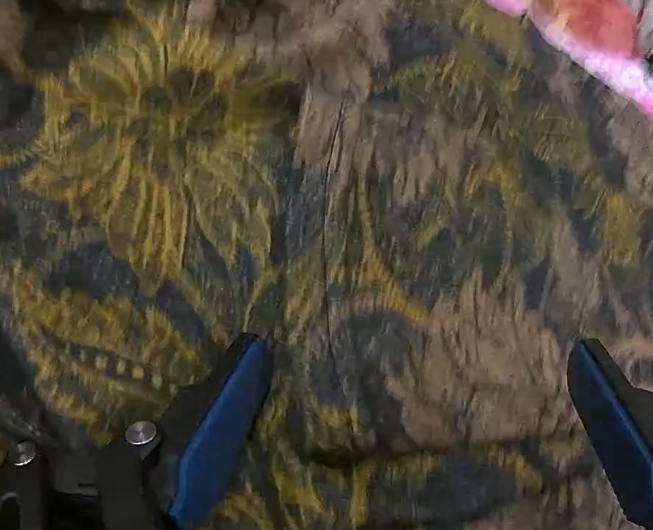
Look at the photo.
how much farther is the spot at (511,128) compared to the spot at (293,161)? Depth-wise, the spot at (511,128) exceeds the spot at (293,161) by 5.1 cm.
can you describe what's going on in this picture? a robot gripper with two blue-padded fingers is held open over a dark, crinkled fabric. the fabric has a faded pattern of yellow flowers and brownish patches. something pink and reddish is just poking in at one corner.
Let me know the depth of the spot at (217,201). Along the camera's viewing axis, the spot at (217,201) is 11.9 cm out.
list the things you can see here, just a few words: patterned fabric, gripper fingers, pink and reddish item
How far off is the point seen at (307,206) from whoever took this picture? Along the camera's viewing axis, the point seen at (307,206) is 13.2 cm out.
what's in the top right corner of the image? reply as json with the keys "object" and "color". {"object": "piece of cloth-like material", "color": "pink and reddish"}
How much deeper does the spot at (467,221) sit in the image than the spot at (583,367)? Compared with the spot at (583,367), the spot at (467,221) is farther from the lens by 6.5 cm.
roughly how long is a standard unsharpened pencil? about 19 cm (7.5 inches)
